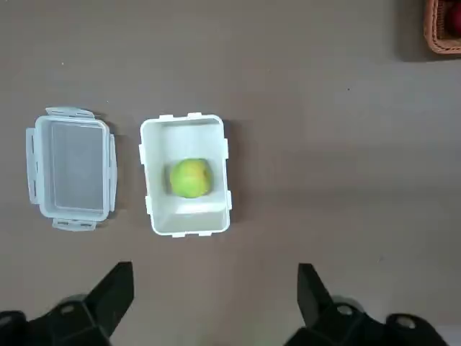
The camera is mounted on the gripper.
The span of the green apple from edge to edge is 85 mm.
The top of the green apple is 61 mm above the tabletop.
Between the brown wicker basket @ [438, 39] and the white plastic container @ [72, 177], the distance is 809 mm.
